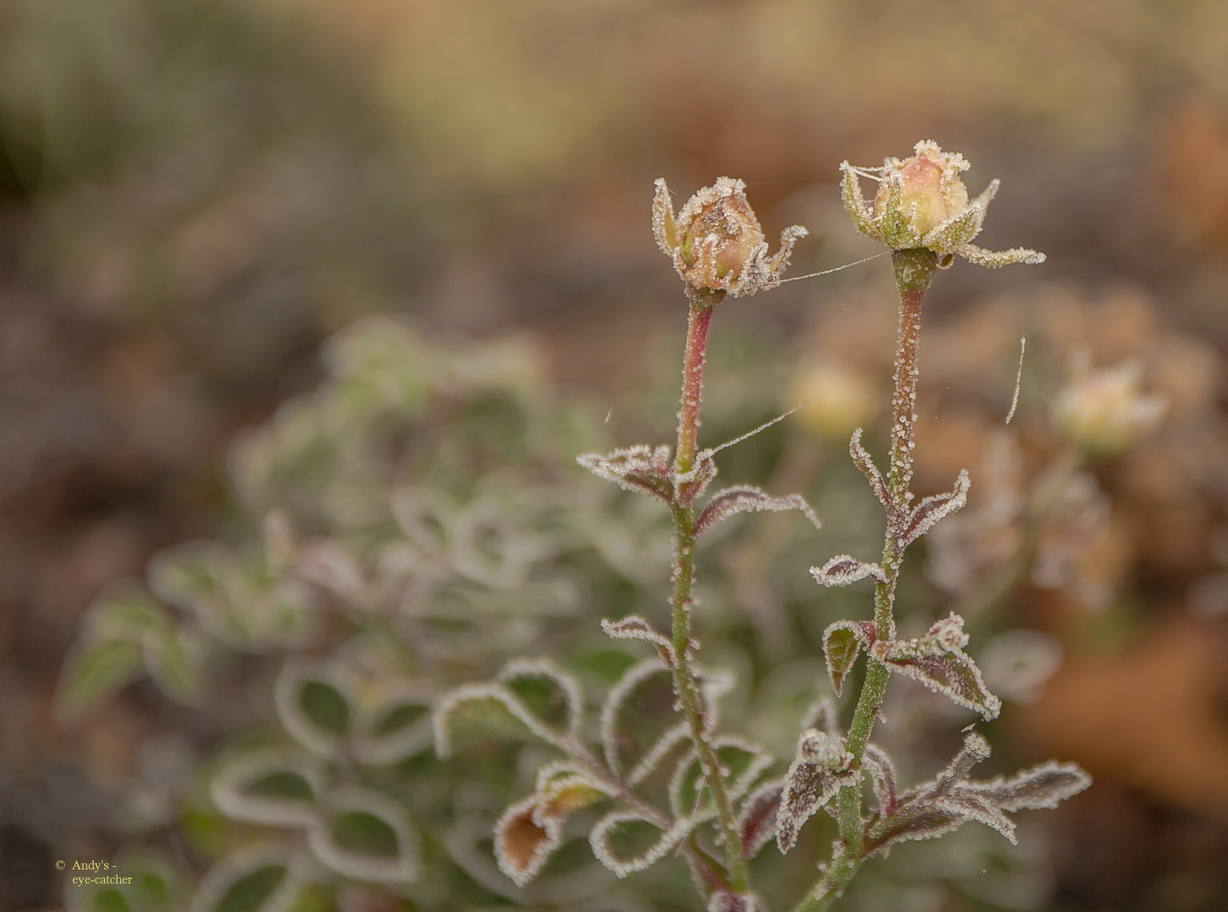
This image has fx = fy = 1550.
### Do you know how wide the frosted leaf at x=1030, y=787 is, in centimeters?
0.5cm.

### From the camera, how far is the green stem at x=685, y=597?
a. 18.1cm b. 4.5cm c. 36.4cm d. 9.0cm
a

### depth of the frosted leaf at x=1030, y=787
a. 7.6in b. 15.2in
a

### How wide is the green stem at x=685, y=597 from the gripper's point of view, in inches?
0.1in.

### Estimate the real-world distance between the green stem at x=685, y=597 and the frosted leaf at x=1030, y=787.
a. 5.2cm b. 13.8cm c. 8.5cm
a

